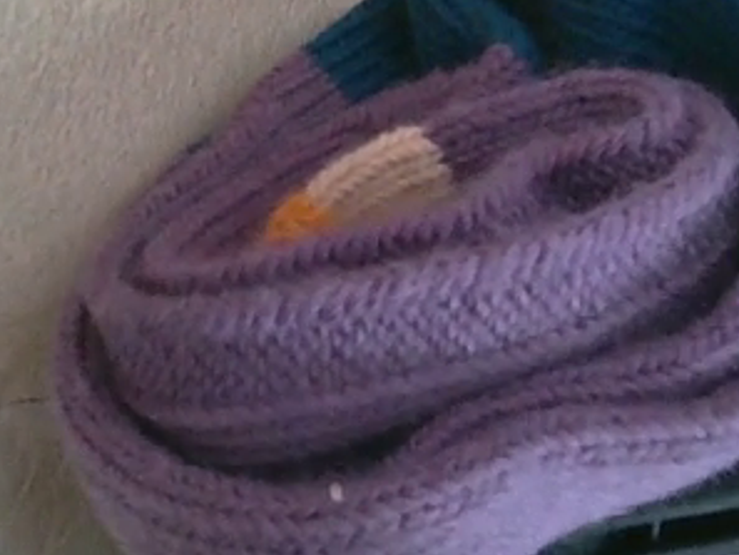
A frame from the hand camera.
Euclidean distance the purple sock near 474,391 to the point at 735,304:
2 centimeters
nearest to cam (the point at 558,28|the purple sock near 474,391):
the purple sock near 474,391
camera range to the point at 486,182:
7 centimeters
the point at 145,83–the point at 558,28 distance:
4 centimeters
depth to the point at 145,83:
9 centimeters
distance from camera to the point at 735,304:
7 centimeters
